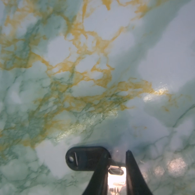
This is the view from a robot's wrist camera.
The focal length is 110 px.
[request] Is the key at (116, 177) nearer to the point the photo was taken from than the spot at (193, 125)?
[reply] Nope
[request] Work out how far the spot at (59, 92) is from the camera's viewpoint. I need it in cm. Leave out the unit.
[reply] 11.6
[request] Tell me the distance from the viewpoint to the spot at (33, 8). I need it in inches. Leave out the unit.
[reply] 4.5
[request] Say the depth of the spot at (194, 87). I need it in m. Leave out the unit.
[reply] 0.077
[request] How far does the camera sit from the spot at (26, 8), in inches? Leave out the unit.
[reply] 4.6
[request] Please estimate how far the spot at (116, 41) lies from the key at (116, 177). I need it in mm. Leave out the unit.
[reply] 120
